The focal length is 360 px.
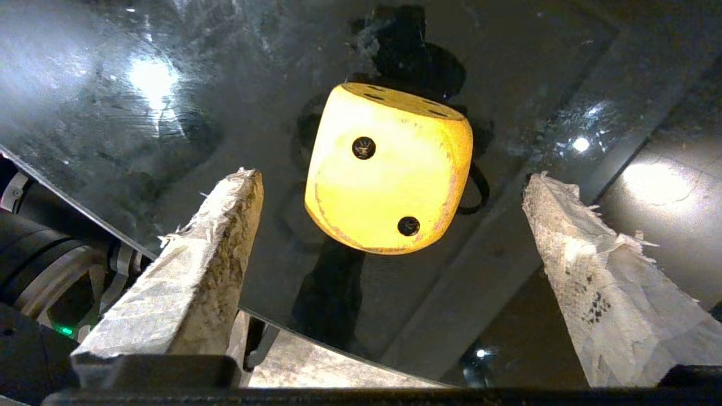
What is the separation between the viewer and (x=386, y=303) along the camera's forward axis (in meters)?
0.213

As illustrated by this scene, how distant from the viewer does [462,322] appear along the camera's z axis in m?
0.212

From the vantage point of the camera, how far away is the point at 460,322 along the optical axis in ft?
0.696

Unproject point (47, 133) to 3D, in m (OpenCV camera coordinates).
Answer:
(-0.158, -0.037, 0.181)

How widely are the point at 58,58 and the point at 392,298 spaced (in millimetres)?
206

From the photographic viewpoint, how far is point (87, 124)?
0.180m

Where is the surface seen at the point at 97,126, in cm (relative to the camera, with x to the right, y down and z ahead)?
(-13.3, -4.0, 18.1)

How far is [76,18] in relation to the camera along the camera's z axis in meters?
0.163

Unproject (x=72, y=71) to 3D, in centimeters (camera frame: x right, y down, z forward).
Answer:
(-13.8, -6.4, 17.1)

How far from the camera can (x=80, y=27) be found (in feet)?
0.538

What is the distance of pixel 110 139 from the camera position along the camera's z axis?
0.603ft

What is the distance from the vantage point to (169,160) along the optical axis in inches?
7.39

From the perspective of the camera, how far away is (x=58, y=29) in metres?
0.165
